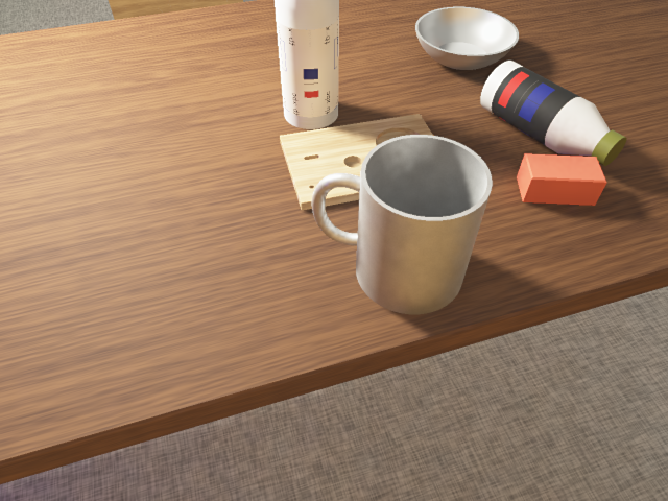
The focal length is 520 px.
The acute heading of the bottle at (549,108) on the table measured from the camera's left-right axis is 53 degrees.
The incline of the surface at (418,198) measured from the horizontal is 90 degrees.
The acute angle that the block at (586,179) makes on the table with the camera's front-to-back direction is 86 degrees.
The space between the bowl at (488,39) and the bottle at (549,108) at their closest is 1.5 in.
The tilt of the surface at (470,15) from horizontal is 65 degrees.
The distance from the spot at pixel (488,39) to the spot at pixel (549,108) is 7.9 in.
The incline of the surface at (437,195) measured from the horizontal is 90 degrees.
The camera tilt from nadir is 41 degrees.
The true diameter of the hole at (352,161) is 0.7 in.
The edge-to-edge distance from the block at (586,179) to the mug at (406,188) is 3.6 in.
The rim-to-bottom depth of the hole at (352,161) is 0.3 in.
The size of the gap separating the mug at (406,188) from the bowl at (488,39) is 9.6 in.
